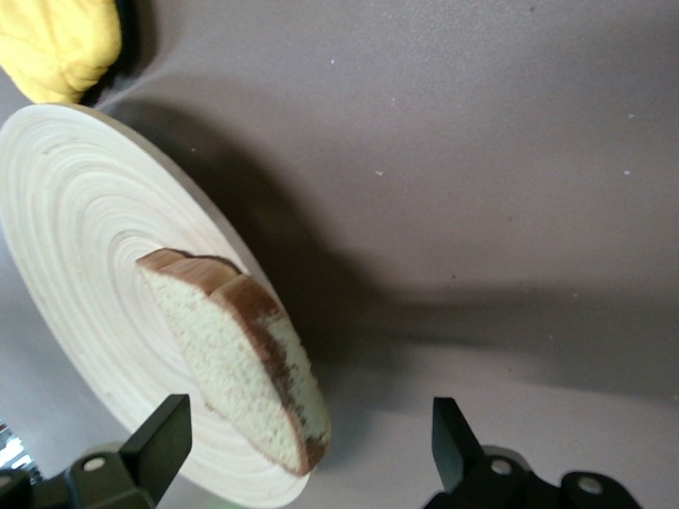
| the spot at pixel (281,88) distance from viewpoint | 18.1 cm |
| the plate located at (74,244) distance from viewpoint | 30.8 cm |
| the spot at pixel (273,246) distance from viewpoint | 22.7 cm |
| the spot at pixel (170,490) distance from viewpoint | 54.9 cm |
| the spot at pixel (408,274) distance from viewpoint | 18.8 cm |
| the spot at pixel (625,450) distance from viewpoint | 16.9 cm |
| camera-to-spot at pixel (563,18) distance | 11.9 cm |
| the spot at pixel (408,274) distance from the plate located at (74,244) | 26.3 cm |
